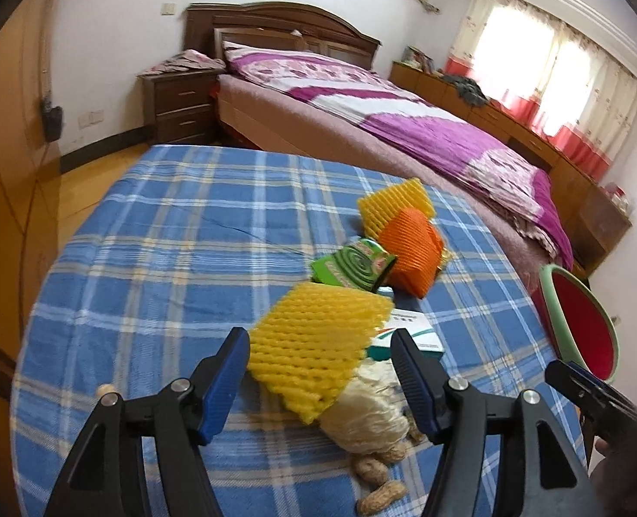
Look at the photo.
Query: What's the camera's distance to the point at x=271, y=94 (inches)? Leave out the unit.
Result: 43.1
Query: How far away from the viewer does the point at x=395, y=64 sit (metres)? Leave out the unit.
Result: 2.637
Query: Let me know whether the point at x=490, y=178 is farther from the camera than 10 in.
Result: Yes
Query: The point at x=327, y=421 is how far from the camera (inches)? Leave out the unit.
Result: 5.0
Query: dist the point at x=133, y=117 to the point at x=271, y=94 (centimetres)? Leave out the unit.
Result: 100.5
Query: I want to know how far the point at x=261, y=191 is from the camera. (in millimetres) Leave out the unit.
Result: 305
